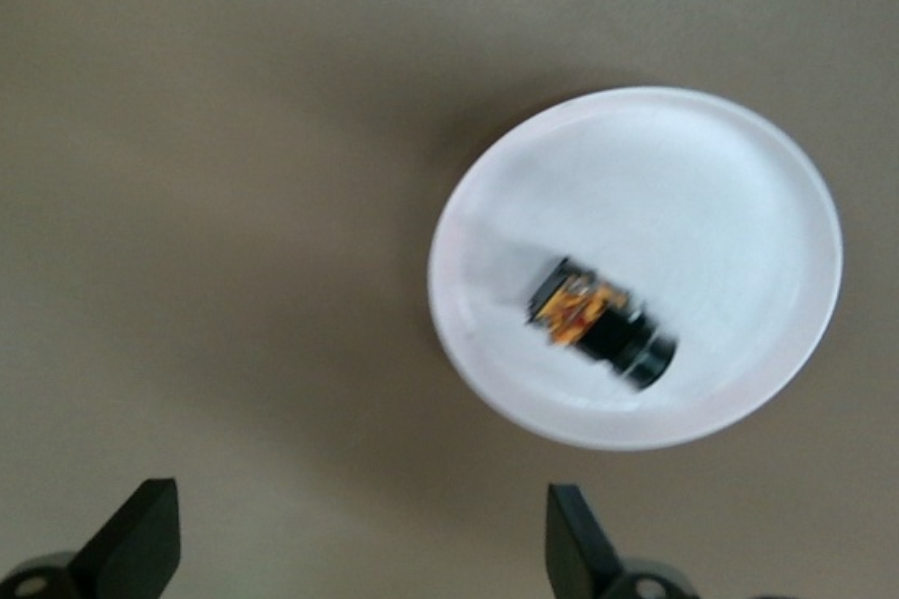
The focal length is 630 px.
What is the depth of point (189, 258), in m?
0.347
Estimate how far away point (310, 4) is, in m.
0.285
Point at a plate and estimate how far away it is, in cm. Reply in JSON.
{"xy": [671, 190], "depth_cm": 28.6}
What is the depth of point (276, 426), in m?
0.382
